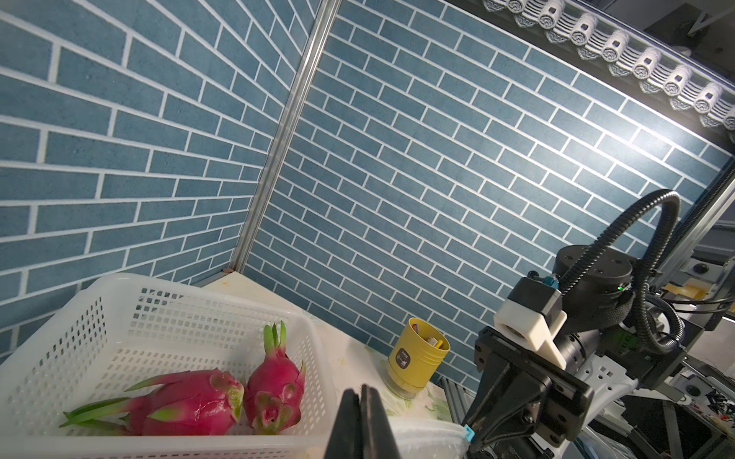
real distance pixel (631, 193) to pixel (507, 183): 28.1 centimetres
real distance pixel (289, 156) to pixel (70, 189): 46.6 centimetres
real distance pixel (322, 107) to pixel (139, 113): 42.4 centimetres
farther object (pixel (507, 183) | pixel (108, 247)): pixel (507, 183)
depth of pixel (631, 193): 61.7 centimetres
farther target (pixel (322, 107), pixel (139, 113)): pixel (322, 107)
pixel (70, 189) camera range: 31.2 centimetres
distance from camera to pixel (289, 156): 71.8 centimetres
